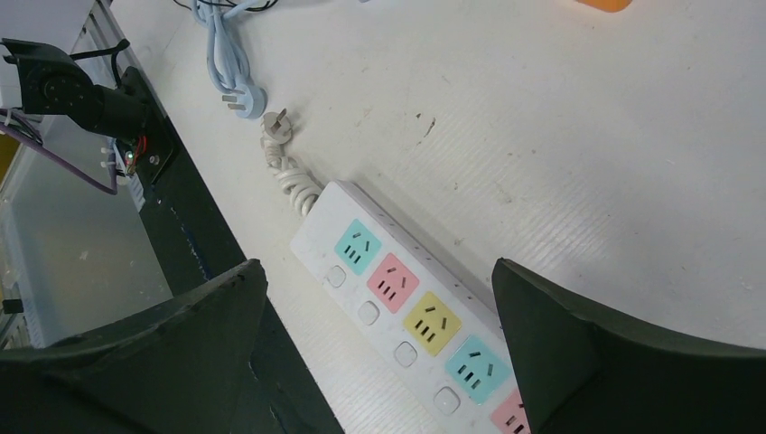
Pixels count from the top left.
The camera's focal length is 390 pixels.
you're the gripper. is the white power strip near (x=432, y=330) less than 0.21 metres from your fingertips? yes
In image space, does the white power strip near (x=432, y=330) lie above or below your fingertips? below
